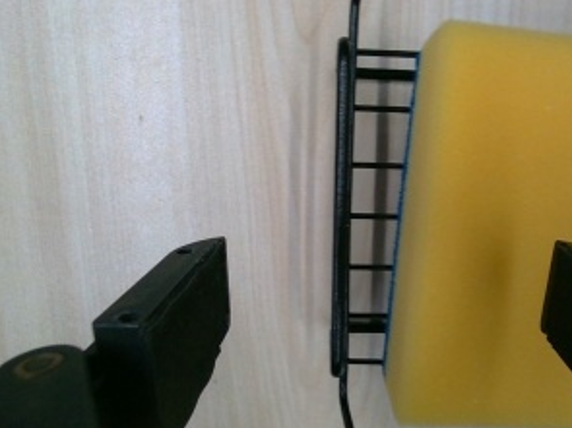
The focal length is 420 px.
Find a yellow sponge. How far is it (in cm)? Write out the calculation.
Location: (551, 113)
Edges: (514, 427), (563, 35)
Span in pixels = sqrt((563 - 514)^2 + (427 - 35)^2) = 395 px
True span: about 10.6 cm
Depth = focal length * true span / span in pixels = 420 * 10.6 / 395 = 11.3 cm
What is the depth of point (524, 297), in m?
0.112
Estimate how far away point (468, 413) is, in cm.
11.8
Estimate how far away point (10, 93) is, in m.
0.159
